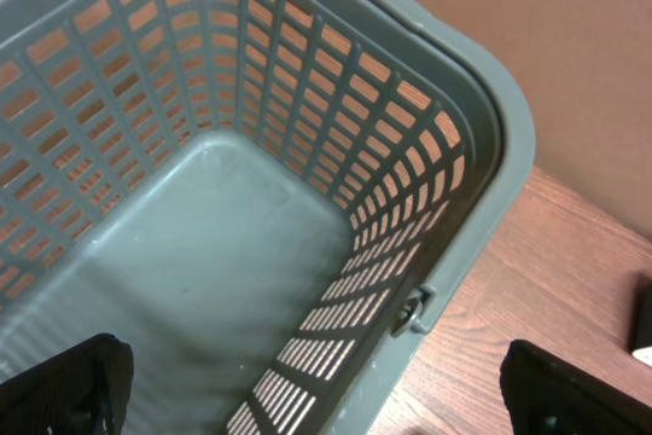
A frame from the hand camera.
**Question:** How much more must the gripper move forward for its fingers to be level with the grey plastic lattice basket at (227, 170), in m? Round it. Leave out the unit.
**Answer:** 0.37

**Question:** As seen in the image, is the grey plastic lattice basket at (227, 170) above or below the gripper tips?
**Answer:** above

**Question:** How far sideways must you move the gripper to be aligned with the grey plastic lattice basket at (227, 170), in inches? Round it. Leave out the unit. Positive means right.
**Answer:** -4

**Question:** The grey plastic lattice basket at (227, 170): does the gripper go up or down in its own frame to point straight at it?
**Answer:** down

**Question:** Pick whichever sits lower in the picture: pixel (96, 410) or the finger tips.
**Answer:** pixel (96, 410)

